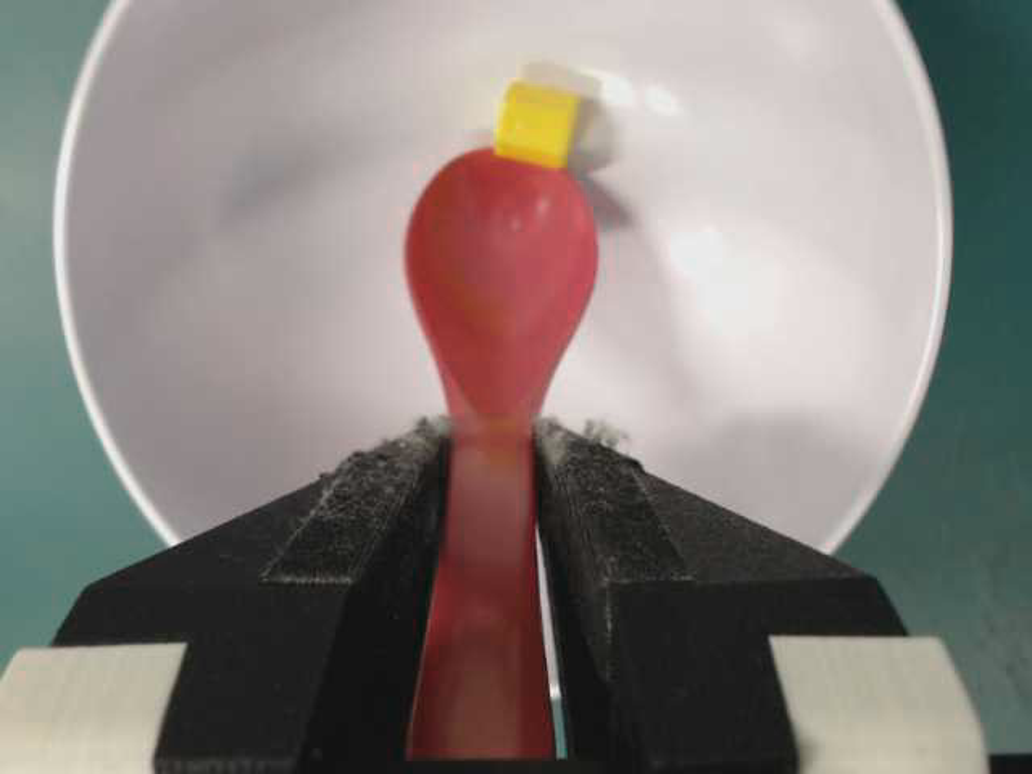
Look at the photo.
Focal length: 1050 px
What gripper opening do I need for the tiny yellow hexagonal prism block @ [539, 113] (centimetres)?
1.4 centimeters.
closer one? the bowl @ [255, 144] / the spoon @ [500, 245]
The spoon.
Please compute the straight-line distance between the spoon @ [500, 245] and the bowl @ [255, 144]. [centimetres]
6.8 centimeters.
